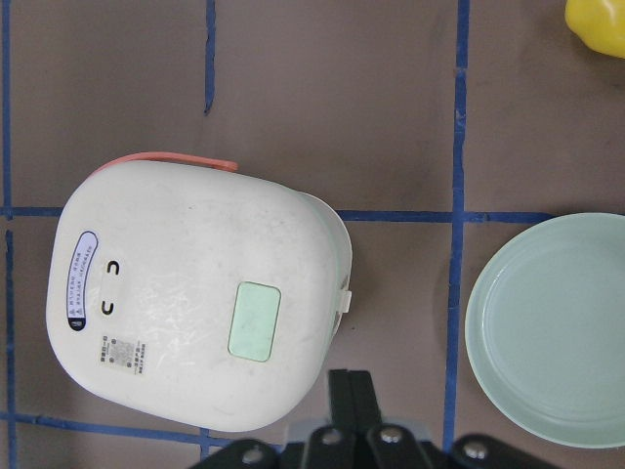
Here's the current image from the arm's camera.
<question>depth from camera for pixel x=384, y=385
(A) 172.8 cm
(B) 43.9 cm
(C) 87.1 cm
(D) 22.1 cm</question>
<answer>B</answer>
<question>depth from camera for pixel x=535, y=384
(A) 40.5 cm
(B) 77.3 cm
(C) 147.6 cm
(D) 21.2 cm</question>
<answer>A</answer>
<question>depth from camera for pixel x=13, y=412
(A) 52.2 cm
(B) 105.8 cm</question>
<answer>A</answer>
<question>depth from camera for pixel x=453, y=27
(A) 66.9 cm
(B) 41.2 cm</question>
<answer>B</answer>
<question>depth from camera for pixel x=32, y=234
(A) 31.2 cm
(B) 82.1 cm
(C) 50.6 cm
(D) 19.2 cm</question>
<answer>C</answer>
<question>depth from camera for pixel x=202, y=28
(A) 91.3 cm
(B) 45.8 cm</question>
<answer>B</answer>
